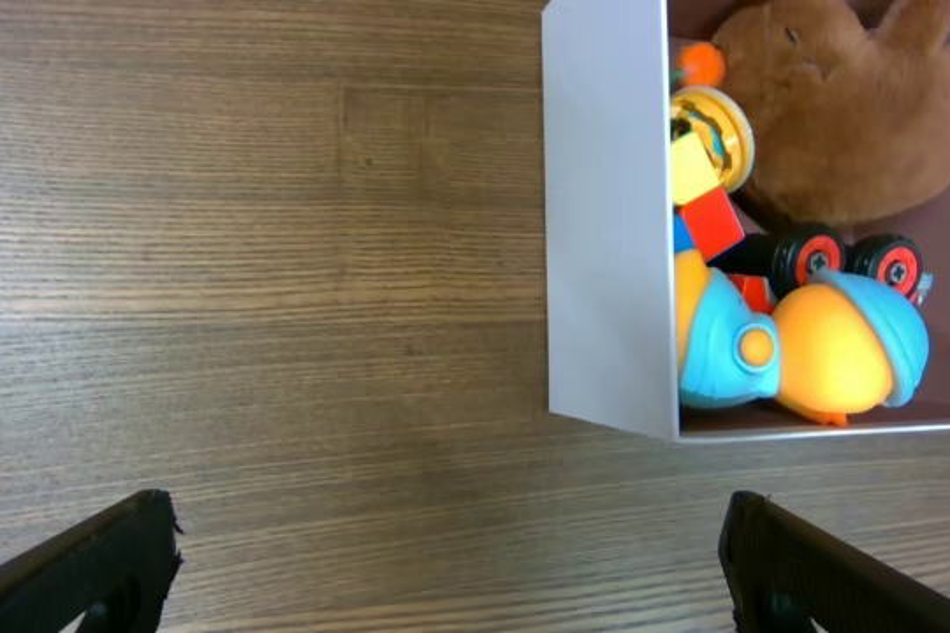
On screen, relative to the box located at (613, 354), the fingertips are lower.
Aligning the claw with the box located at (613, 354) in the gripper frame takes 5.8 centimetres right and 2.8 centimetres down.
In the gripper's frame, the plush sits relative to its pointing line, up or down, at 5.2 centimetres up.
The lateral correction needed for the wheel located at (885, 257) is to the right.
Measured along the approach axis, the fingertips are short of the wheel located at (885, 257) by 15.0 centimetres.
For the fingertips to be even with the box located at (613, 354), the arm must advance 10.6 centimetres.
